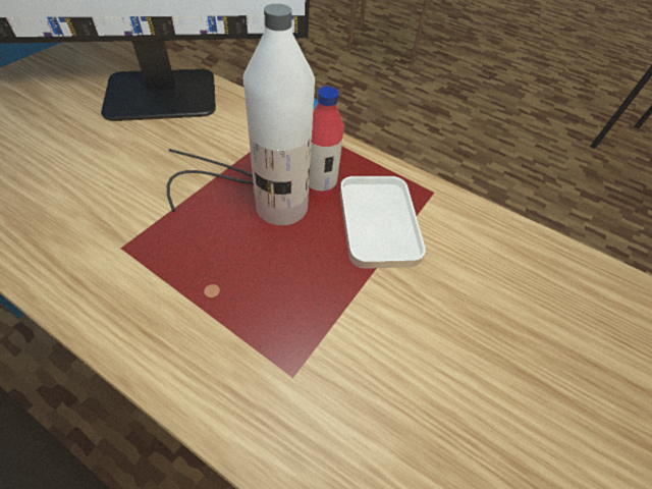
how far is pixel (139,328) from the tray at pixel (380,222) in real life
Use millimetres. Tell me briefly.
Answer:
About 396 mm, straight-line.
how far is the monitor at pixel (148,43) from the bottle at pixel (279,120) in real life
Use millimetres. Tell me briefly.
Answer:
About 455 mm, straight-line.
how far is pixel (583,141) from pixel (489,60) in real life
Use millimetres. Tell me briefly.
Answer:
About 794 mm, straight-line.
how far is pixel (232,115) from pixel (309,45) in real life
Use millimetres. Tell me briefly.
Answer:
About 1785 mm, straight-line.
